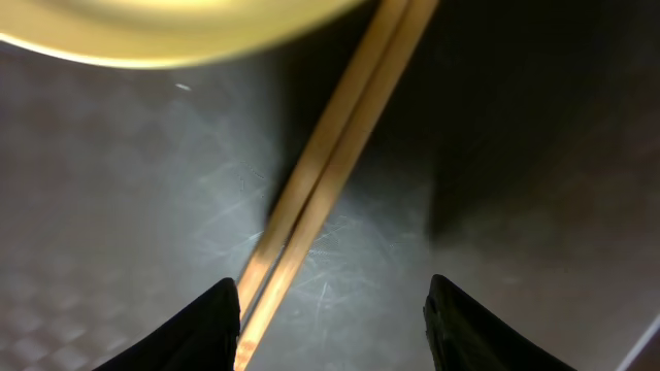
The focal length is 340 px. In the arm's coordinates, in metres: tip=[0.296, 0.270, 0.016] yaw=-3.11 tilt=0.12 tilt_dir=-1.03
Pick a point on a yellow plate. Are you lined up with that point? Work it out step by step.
Yellow plate: pixel (176, 25)
Where the gripper would land: (330, 260)
Error right in the image ≈ -0.044 m
Error up in the image ≈ 0.075 m
Image right, in the arm's axes = (cos(yaw), sin(yaw)) = (cos(-3.11), sin(-3.11)) = (-1.000, -0.032)
Image up, in the arm's axes = (-sin(yaw), cos(yaw)) = (0.032, -1.000)
Move = error right × image right + error up × image up = -0.044 × (-1.000, -0.032) + 0.075 × (0.032, -1.000) = (0.046, -0.074) m
Goal = tip + move = (0.296, 0.270) + (0.046, -0.074) = (0.342, 0.196) m
Length of the move = √(0.046² + (-0.074)²) = 0.087 m
Lined up (within 0.02 m)? 0.087 ≥ 0.02, so no
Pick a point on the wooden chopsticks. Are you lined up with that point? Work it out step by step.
Wooden chopsticks: pixel (330, 164)
Where the gripper would land: (330, 260)
Error right in the image ≈ -0.001 m
Error up in the image ≈ 0.036 m
Image right, in the arm's axes = (cos(yaw), sin(yaw)) = (cos(-3.11), sin(-3.11)) = (-1.000, -0.032)
Image up, in the arm's axes = (-sin(yaw), cos(yaw)) = (0.032, -1.000)
Move = error right × image right + error up × image up = -0.001 × (-1.000, -0.032) + 0.036 × (0.032, -1.000) = (0.002, -0.036) m
Goal = tip + move = (0.296, 0.270) + (0.002, -0.036) = (0.298, 0.234) m
Length of the move = √(0.002² + (-0.036)²) = 0.036 m
Lined up (within 0.02 m)? 0.036 ≥ 0.02, so no
